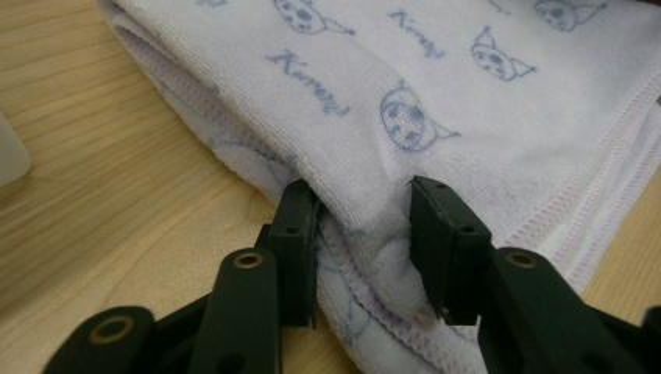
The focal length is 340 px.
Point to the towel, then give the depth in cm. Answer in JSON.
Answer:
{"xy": [435, 70], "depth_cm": 11.2}

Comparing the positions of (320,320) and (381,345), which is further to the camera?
(320,320)

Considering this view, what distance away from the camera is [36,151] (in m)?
0.103

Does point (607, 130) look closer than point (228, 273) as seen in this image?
No

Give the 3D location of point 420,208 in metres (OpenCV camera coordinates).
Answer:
(0.021, 0.005, 0.081)

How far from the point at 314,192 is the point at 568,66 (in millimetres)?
125

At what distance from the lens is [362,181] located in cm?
8.3

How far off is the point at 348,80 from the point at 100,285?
89 millimetres

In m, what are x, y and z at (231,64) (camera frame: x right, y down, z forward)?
(-0.025, -0.031, 0.085)

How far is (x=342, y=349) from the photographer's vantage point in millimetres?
98

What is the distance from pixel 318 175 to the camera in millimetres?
80

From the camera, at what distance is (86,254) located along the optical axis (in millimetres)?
94

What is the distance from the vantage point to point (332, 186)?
0.263 ft

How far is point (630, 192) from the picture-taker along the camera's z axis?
0.120 meters

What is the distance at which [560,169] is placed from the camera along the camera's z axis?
0.104m

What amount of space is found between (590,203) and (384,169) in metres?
0.073

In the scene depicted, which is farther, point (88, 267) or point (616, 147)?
point (616, 147)

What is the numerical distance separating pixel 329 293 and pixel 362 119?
0.046 m
